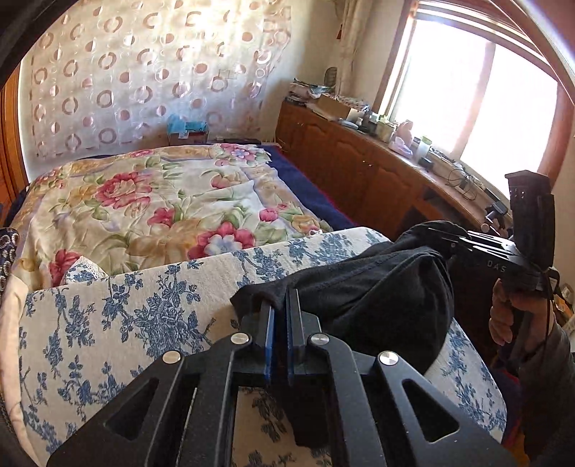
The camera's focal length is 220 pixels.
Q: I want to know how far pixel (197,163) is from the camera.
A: about 91.4 centimetres
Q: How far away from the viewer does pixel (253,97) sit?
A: about 153.9 centimetres
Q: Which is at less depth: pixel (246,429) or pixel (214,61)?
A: pixel (246,429)
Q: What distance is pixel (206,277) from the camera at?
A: about 20.9 centimetres
